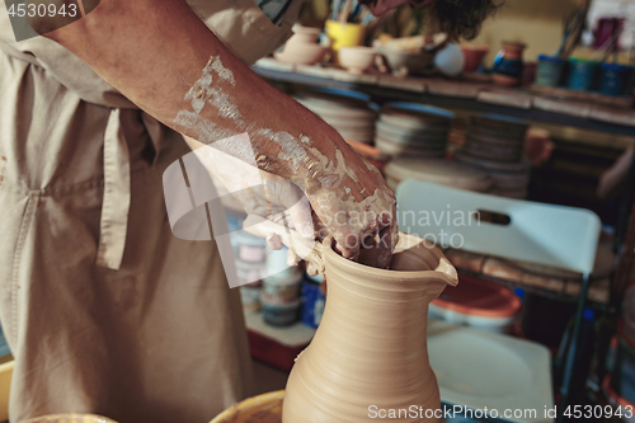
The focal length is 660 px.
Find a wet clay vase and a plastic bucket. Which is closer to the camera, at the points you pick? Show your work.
Wet clay vase: at (371, 341), depth ~ 83.6 cm
Plastic bucket: at (254, 409), depth ~ 97.1 cm
Depths: 83.6 < 97.1
Closer: wet clay vase
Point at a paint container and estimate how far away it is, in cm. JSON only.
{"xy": [478, 305], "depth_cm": 153.0}
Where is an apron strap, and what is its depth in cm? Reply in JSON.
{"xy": [114, 194], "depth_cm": 94.1}
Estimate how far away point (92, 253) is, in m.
0.953
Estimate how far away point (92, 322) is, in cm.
96.7
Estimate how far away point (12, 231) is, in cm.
89.3
